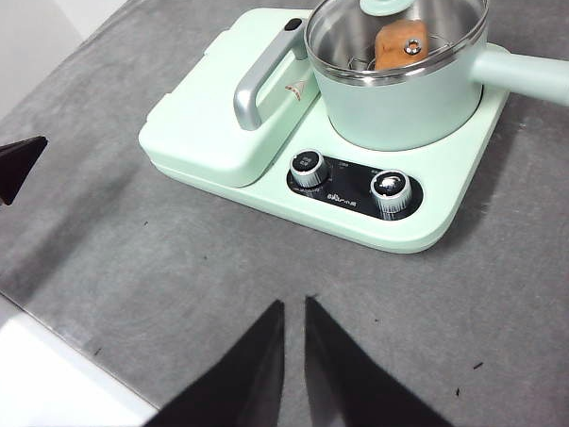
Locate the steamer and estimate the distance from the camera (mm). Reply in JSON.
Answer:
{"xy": [398, 105], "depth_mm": 351}

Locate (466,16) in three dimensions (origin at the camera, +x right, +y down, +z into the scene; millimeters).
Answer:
(156, -169, 362)

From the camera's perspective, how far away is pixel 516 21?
526 mm

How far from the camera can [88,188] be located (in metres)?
0.602

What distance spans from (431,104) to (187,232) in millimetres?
300

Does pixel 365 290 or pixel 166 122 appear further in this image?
pixel 166 122

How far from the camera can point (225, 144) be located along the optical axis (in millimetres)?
430

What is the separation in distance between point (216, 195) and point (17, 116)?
20.13 inches

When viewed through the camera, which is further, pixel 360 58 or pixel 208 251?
pixel 208 251

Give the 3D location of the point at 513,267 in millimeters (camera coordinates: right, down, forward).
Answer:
(194, 46, 359)

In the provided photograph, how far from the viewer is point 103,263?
1.678 ft

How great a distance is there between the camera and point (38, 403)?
1.408ft

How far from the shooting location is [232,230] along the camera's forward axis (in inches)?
18.82

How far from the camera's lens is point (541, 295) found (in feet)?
1.114

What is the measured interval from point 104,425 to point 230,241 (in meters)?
0.208

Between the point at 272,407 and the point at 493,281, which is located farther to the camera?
the point at 493,281

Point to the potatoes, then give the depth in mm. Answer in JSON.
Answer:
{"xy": [398, 43], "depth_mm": 350}

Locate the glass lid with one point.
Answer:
[436,19]

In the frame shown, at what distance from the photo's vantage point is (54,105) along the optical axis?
0.770m
